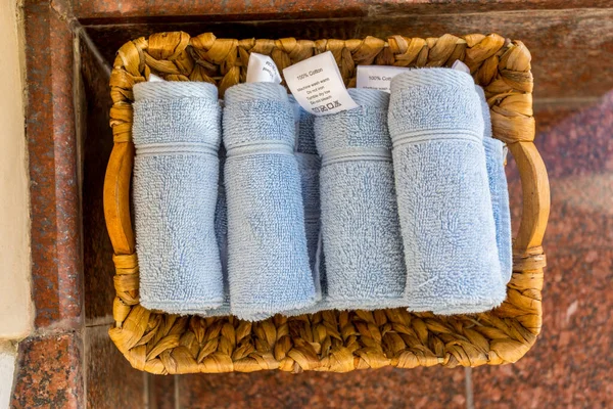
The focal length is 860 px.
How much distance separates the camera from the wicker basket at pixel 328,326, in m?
0.63 metres.
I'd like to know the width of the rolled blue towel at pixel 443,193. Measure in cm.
6 centimetres, roughly.
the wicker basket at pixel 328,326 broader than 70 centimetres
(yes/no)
No
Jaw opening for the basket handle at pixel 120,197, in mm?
Probably around 17 millimetres.
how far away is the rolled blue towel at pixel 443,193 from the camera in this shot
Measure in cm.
The rolled blue towel at pixel 443,193 sits about 53 centimetres away.
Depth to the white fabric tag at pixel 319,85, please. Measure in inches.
About 22 inches.
